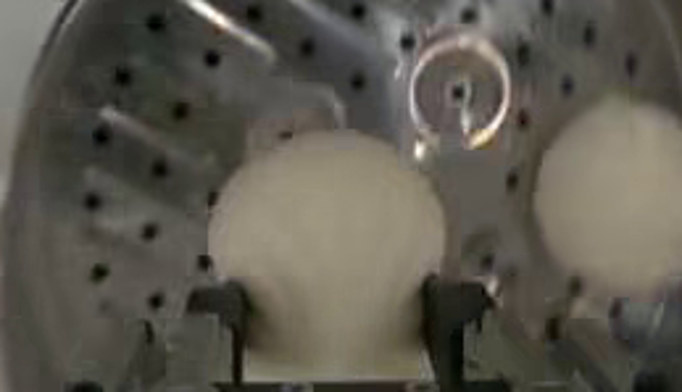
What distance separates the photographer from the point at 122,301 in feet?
1.102

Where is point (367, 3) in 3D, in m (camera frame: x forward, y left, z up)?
(0.332, -0.010, 0.075)

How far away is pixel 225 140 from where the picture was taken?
0.330 metres

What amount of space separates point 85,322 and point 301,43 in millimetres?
135

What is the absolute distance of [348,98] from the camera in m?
0.339

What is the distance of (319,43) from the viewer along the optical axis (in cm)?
33.1

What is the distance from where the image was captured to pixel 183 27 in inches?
12.40

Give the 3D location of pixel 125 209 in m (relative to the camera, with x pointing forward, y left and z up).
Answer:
(0.327, 0.082, -0.005)

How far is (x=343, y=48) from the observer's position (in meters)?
0.334

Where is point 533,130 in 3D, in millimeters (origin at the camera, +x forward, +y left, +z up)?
(364, -79, 28)

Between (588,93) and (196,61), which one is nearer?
(196,61)

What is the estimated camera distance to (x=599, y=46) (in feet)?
1.195

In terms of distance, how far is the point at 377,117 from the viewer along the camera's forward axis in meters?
0.344

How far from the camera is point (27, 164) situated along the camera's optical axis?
25.4cm

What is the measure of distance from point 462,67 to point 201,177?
113 mm

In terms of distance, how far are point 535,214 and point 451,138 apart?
0.051 m

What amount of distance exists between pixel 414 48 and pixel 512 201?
0.078 metres

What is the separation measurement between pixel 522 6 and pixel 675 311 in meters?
0.147

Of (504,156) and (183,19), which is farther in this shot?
(504,156)

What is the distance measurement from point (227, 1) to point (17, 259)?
0.121m

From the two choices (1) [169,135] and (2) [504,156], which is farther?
(2) [504,156]
